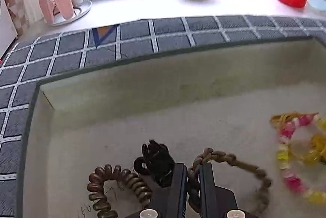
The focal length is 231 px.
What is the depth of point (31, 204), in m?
0.115
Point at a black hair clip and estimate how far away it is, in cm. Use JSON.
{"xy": [158, 158], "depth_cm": 13.5}
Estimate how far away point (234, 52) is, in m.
0.207
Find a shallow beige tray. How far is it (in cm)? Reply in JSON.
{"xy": [176, 94], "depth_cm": 20.1}
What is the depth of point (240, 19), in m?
0.297
